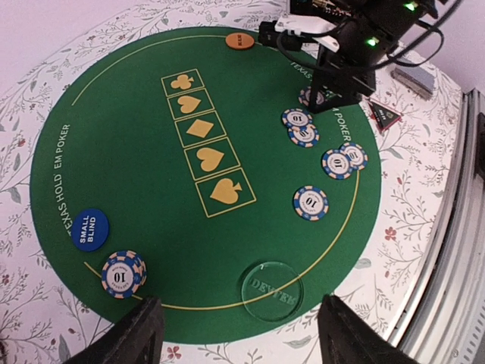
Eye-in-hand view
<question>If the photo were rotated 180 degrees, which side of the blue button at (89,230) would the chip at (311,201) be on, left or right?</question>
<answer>left</answer>
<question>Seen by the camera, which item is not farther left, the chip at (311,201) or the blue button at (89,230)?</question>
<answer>the chip</answer>
